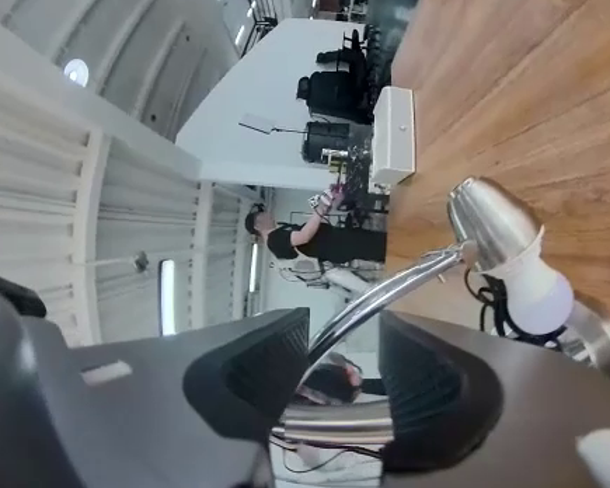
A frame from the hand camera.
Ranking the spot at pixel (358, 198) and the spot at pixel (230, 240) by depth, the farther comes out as the spot at pixel (230, 240).
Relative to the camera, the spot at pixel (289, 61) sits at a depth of 10 ft.
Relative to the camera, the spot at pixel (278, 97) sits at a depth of 10 ft.
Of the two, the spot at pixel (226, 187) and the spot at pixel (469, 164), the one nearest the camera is the spot at pixel (469, 164).
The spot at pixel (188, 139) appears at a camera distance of 11 ft.
